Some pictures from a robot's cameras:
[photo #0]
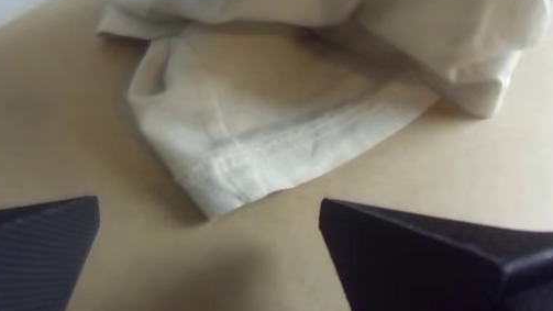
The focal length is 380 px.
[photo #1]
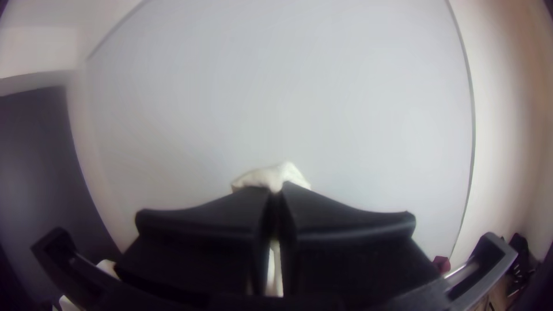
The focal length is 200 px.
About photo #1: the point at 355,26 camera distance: 48.3cm
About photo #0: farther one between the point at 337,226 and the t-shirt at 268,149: The t-shirt at 268,149
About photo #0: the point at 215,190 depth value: 14.3cm
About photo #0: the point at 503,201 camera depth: 14.2cm
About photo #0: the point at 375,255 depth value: 8.5cm
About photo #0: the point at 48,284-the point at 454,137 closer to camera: The point at 48,284
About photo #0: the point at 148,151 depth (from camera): 15.8cm
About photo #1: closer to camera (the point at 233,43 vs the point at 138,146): The point at 233,43
